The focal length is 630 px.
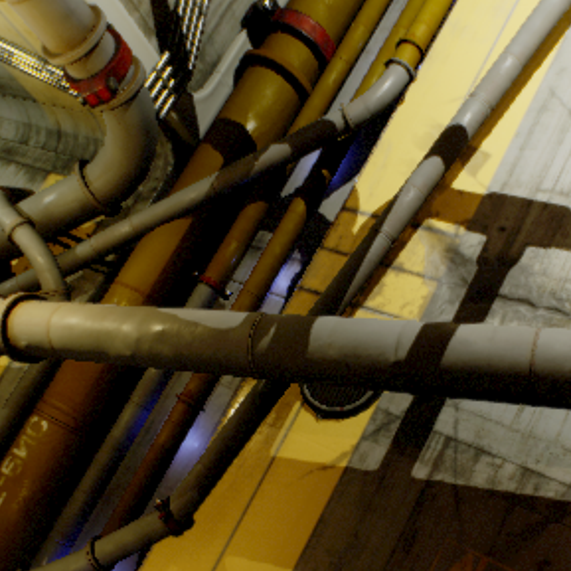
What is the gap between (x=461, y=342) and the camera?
3.90m

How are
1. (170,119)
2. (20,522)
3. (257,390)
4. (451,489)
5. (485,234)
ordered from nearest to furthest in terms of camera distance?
(451,489) < (257,390) < (485,234) < (20,522) < (170,119)

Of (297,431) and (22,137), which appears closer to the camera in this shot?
(297,431)

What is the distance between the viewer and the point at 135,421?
6367 millimetres

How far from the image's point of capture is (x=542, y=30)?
5966 mm

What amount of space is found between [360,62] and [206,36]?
1829 mm

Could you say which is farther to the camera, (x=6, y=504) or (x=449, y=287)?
(x=6, y=504)

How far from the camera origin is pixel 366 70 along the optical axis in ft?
26.5

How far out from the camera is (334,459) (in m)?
5.15

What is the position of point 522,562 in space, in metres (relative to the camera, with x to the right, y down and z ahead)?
(1.70, 1.98, 4.12)

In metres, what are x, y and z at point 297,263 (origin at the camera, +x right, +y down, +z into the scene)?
(0.16, -0.18, 7.00)

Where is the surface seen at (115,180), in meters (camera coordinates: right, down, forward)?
(-1.74, -1.01, 7.13)

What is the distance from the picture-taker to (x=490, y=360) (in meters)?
3.77

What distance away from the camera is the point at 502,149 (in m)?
6.08

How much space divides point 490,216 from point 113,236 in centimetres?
392

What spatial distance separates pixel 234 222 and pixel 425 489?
403 centimetres

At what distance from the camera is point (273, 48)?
781 centimetres

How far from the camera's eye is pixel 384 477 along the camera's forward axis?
489cm

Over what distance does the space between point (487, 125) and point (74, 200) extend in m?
4.35

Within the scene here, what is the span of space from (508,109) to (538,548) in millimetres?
4141

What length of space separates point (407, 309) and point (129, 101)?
3.27m

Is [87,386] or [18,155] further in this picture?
[18,155]

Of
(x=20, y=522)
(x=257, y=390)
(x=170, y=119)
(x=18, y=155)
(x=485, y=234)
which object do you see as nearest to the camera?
(x=257, y=390)
